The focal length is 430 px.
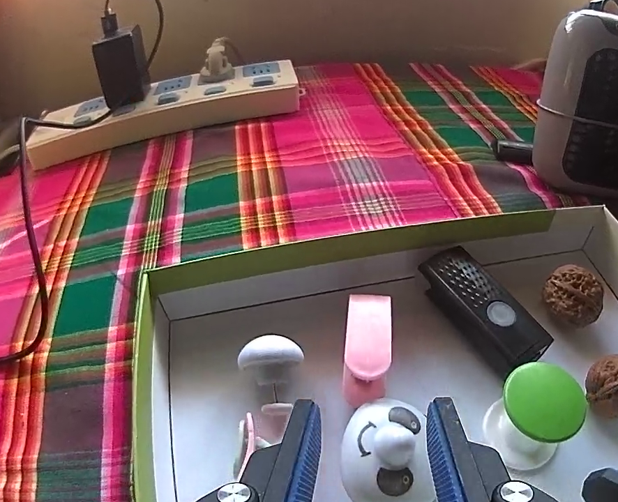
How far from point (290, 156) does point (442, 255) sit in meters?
0.154

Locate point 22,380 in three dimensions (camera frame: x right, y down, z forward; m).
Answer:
(-0.152, 0.060, 0.180)

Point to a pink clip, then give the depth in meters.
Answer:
(367,348), 0.156 meters

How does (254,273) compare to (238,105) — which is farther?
(238,105)

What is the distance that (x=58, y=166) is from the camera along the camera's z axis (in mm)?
335

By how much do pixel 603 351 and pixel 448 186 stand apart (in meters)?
0.145

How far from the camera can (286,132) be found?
0.329 m

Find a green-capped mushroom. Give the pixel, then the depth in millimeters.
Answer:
(543,404), 126 millimeters

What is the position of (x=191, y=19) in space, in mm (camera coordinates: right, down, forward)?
(-142, -268, 433)

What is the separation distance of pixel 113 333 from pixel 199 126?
8.14 inches

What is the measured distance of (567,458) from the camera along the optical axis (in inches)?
5.37

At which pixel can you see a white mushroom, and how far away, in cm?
(271, 358), 15.7 cm

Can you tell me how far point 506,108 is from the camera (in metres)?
0.370

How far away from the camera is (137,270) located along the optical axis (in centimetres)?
22.9

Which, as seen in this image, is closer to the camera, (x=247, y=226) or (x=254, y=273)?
(x=254, y=273)

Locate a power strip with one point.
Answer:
(163, 107)

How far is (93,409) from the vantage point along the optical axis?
0.170m

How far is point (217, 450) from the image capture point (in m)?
0.153

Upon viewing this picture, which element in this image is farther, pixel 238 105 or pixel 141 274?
pixel 238 105

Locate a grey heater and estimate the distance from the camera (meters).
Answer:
(616, 114), 0.211 meters

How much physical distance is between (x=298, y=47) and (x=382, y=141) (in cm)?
22.9

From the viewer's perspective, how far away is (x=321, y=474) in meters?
0.144

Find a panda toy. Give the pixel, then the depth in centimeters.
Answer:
(386, 459), 12.6 centimeters
